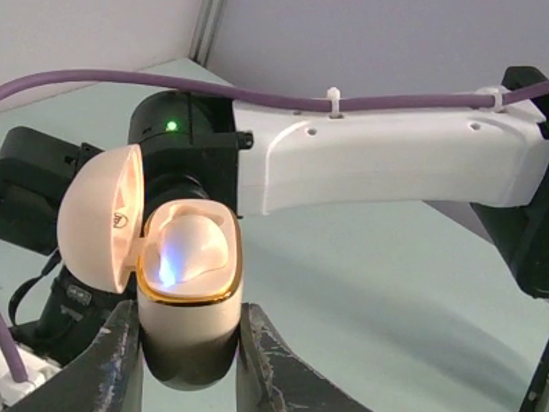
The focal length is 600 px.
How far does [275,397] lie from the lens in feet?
0.290

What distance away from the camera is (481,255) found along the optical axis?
86.3 centimetres

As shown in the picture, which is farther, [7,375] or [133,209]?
[7,375]

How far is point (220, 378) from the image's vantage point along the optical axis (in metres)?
0.094

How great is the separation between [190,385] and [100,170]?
0.181 feet

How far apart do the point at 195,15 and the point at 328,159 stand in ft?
2.515

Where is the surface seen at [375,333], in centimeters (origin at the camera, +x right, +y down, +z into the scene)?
(10.8, 14.1, 66.5)

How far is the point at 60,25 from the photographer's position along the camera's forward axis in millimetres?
779

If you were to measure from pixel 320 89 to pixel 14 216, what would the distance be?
0.743m

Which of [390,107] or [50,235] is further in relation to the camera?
[390,107]

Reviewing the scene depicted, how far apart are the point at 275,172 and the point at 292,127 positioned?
0.027 m

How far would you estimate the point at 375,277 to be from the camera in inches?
29.32

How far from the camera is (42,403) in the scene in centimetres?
8.3

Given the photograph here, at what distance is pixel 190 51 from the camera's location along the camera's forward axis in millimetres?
1084

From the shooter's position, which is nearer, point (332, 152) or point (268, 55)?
point (332, 152)

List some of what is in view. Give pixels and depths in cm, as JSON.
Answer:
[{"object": "cream charging case", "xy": [185, 349], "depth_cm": 10.6}]

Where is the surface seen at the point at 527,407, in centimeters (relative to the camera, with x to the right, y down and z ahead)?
(26.8, 21.6, 65.8)

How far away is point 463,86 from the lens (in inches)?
35.40
